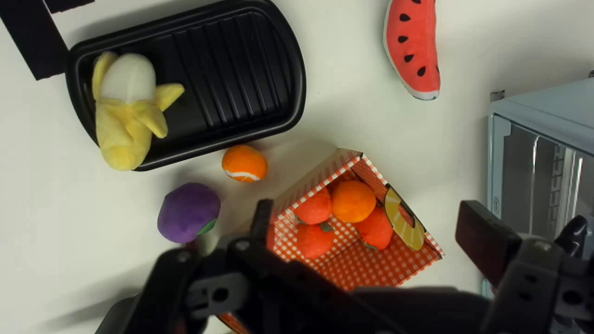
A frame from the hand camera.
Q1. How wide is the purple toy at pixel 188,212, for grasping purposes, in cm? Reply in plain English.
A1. The purple toy at pixel 188,212 measures 8.2 cm across.

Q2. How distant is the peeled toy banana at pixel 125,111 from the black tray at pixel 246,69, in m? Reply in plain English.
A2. Going straight from the black tray at pixel 246,69 to the peeled toy banana at pixel 125,111 covers 0.139 m.

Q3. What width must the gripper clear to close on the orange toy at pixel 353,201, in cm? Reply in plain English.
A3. The orange toy at pixel 353,201 measures 5.7 cm across.

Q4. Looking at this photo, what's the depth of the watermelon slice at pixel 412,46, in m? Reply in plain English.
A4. Measured from the camera, the watermelon slice at pixel 412,46 is 0.367 m away.

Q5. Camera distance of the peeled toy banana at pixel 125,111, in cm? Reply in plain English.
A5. The depth of the peeled toy banana at pixel 125,111 is 35.8 cm.

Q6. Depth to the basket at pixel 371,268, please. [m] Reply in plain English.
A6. From the viewpoint of this photo, the basket at pixel 371,268 is 0.464 m away.

